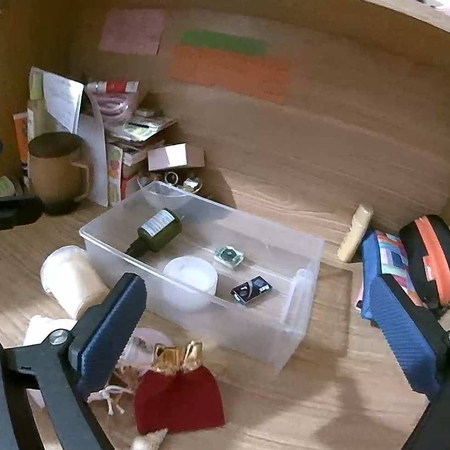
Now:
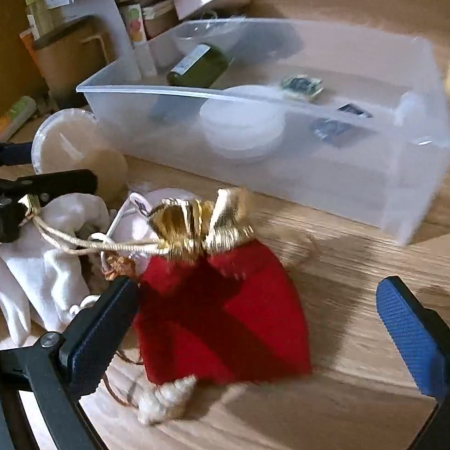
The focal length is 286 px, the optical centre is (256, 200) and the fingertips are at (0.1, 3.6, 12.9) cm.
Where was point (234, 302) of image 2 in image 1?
[190, 394]
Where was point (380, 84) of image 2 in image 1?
[287, 254]
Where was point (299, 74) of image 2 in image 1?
[229, 246]
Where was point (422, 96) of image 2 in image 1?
[311, 273]
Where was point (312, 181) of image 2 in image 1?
[227, 332]
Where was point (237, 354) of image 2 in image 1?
[189, 418]
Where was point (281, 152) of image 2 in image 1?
[209, 308]
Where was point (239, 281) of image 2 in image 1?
[193, 384]
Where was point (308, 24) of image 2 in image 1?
[243, 213]
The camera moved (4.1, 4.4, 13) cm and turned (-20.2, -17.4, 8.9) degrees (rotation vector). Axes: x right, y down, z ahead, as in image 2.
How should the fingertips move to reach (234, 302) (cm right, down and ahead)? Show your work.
Same point in image 1: (190, 394)
Lens distortion: too large to triangulate
Estimated depth ≈ 11.2 cm
Right of the camera ≈ -0.9 cm
Down from the camera ≈ 4.2 cm
From the fingertips = (right, down, depth) - fingertips = (-0.9, 4.2, 11.2) - (0.1, 3.6, 12.9) = (-1.0, 0.6, -1.7) cm
Would closing now pinch that exact spot? yes
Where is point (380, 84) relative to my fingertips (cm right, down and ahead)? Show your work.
Same point in image 1: (287, 254)
Lens distortion: too large to triangulate
Estimated depth ≈ 23.9 cm
Right of the camera ≈ 11.8 cm
Down from the camera ≈ -11.1 cm
From the fingertips = (right, down, depth) - fingertips = (11.8, -11.1, 23.9) - (0.1, 3.6, 12.9) = (11.7, -14.7, 11.0) cm
Would closing now pinch that exact spot? no
